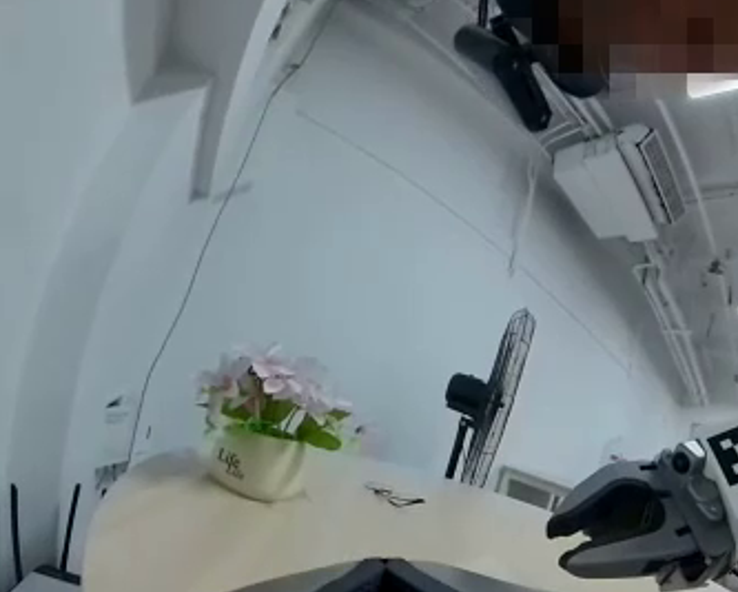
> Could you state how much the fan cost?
The photo cannot show that.
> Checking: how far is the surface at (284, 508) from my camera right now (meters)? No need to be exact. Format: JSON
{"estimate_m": 0.3}
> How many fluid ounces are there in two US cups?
There are 16 US fluid ounces in two US cups.
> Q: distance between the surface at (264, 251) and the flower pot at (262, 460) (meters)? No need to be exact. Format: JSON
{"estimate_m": 1.1}
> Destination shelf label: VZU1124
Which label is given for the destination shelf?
The destination shelf label is VZU1124.
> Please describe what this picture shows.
The picture shows a tilted view of a white-walled room with potted pink flowers on a pale table, a black fan behind it, and a grey and black gripper at the right.
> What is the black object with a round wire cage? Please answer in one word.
Fan
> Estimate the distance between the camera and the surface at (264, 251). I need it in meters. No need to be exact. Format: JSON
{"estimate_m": 1.4}
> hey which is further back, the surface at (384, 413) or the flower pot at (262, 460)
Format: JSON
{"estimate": "surface at (384, 413)"}
